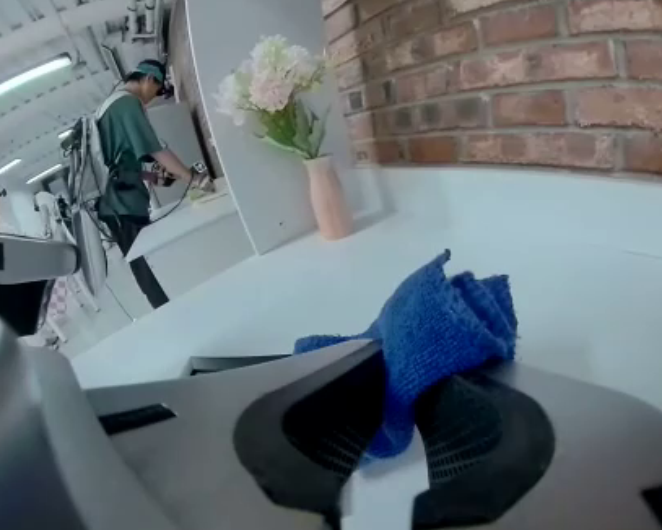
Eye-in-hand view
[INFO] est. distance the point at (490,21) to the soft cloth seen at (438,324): 400 mm
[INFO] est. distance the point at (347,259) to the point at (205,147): 2305 mm
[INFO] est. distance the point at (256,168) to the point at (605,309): 474 mm
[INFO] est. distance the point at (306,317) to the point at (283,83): 239 mm
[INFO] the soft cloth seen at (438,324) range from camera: 73 mm
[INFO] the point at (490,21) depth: 185 mm
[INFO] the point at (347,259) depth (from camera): 339 mm
